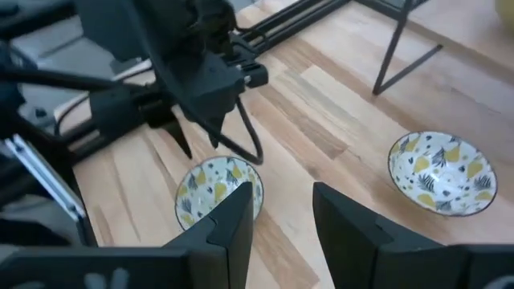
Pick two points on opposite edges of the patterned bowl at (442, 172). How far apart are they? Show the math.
True span ~ 10.4 cm
Edges: (425, 208), (459, 138)
Span in pixels = sqrt((459 - 425)**2 + (208 - 138)**2) = 78 px
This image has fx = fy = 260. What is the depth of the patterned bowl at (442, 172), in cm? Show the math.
Depth = focal length * true span / span in pixels = 260 * 10.4 / 78 = 34.7 cm
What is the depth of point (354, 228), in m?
0.069
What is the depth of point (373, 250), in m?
0.060
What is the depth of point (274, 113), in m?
0.483
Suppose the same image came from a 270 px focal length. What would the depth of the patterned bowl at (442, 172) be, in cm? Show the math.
Depth = focal length * true span / span in pixels = 270 * 10.4 / 78 = 36.0 cm
